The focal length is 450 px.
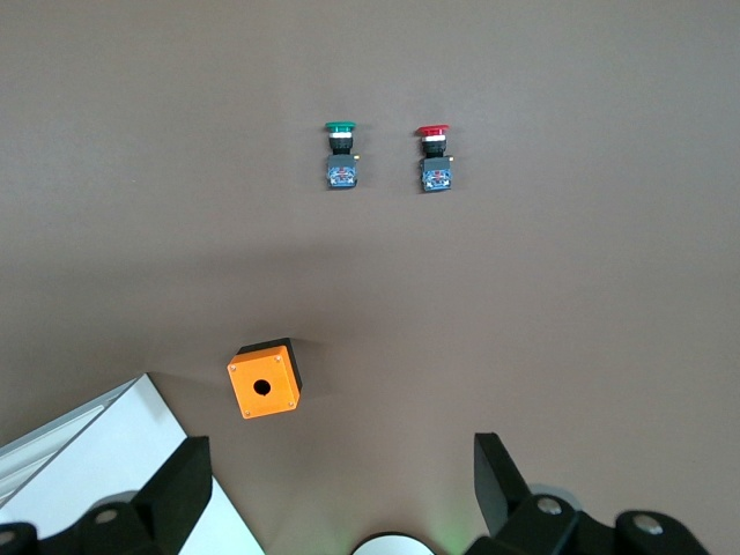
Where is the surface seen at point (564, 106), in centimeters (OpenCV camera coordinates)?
(24.0, -21.6, 55.5)

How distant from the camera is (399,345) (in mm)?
629

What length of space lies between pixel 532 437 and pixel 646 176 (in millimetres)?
399

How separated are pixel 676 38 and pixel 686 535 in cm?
63.8

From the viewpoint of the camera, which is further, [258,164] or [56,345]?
[56,345]

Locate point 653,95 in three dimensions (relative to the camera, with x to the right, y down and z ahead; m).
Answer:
(0.350, -0.230, 0.552)

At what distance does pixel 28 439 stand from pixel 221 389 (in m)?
0.265

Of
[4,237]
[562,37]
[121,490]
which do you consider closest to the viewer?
[121,490]

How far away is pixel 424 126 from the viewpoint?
0.555m

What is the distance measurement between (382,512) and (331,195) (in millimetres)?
493

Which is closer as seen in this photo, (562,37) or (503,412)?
(562,37)

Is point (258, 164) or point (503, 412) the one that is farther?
point (503, 412)

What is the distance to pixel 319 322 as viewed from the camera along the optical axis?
2.035ft

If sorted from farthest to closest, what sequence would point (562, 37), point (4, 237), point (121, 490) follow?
point (4, 237) → point (562, 37) → point (121, 490)

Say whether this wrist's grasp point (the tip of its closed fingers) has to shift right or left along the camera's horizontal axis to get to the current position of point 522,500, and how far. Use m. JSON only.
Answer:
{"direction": "right", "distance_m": 0.049}

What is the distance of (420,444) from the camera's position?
26.31 inches

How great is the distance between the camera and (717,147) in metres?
0.568

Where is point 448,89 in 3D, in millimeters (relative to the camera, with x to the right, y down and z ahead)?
(93, -234, 550)

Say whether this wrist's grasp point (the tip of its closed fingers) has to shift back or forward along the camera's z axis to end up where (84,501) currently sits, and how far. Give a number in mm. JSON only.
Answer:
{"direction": "forward", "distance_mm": 278}

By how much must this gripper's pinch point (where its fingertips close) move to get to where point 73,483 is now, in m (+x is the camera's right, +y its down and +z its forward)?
(-0.285, 0.142, 0.274)

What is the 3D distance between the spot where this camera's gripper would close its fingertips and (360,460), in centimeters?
55.4

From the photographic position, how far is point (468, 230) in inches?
23.29

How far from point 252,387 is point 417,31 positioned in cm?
48.7

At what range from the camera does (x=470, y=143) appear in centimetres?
56.5

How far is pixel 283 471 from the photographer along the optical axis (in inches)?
26.65

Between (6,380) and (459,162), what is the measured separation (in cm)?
70.3

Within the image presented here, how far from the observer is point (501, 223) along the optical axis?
590 mm
